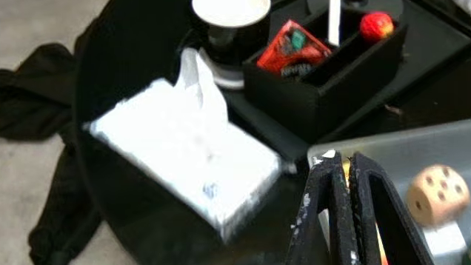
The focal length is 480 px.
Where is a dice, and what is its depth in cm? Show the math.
Location: (438, 195)
Edges: (418, 175), (454, 217)
Size in the image = √((454 − 418)² + (217 − 175)²) = 55 px
Actual size ≈ 5.6 cm
Depth = focal length × actual size / size in the image = 480 × 5.6 / 55 = 48.9 cm
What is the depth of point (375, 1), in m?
0.70
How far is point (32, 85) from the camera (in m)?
1.05
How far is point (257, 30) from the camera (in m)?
0.55
